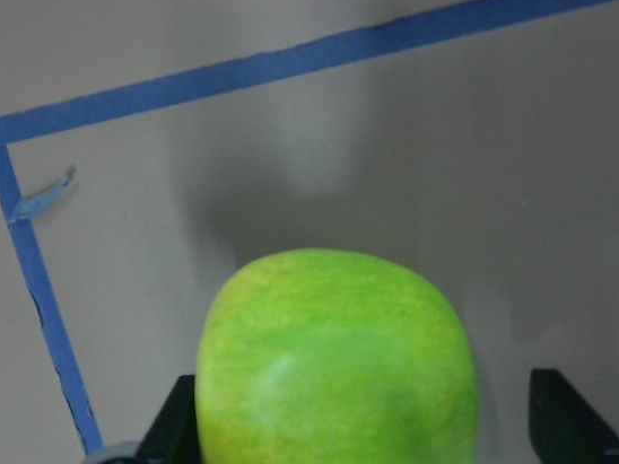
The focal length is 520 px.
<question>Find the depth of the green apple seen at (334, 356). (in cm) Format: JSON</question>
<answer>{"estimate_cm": 14.1}</answer>
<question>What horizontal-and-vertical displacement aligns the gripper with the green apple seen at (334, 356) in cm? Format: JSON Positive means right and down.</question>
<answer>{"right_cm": -1.0, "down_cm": -1.6}</answer>
